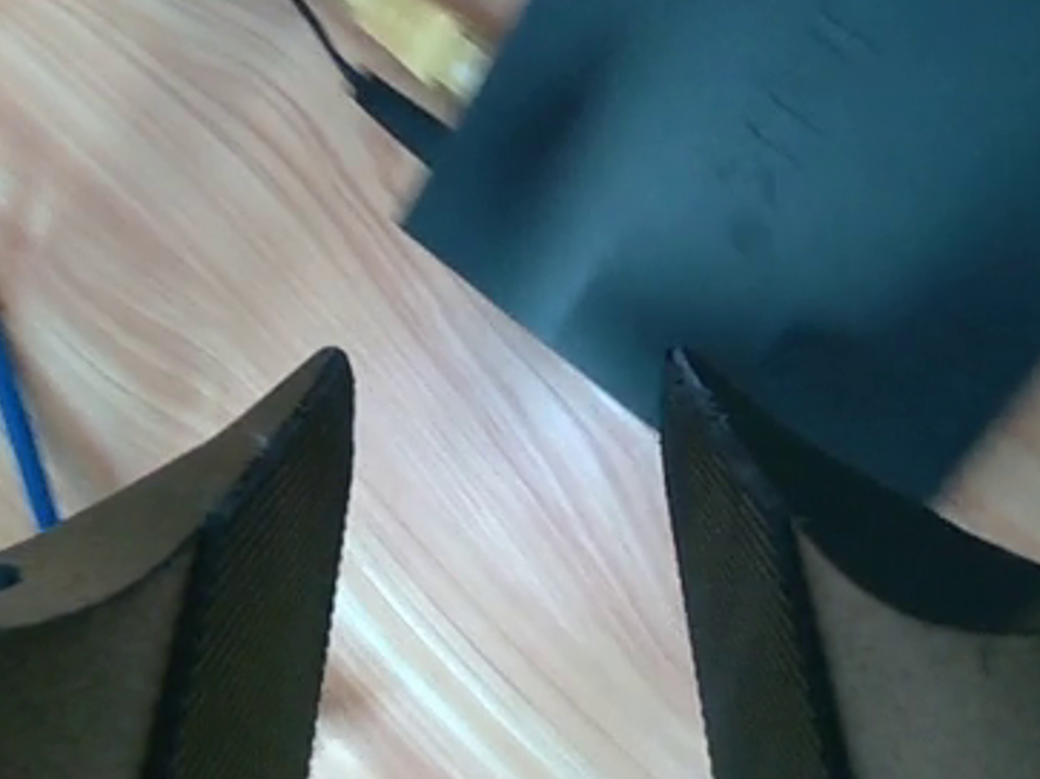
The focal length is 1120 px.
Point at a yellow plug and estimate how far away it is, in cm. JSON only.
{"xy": [428, 41], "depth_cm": 20.3}
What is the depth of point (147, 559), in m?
0.081
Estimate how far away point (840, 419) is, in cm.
16.6
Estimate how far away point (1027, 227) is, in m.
0.153
